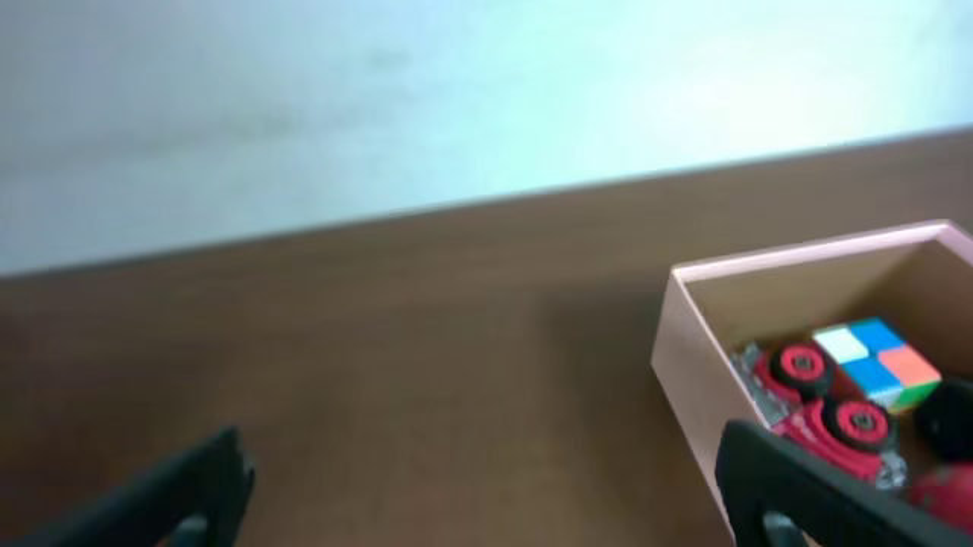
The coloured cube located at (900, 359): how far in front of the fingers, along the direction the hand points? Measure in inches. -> 7.3in
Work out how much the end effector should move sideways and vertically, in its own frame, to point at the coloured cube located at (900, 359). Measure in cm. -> right: 26.4cm / down: 11.3cm
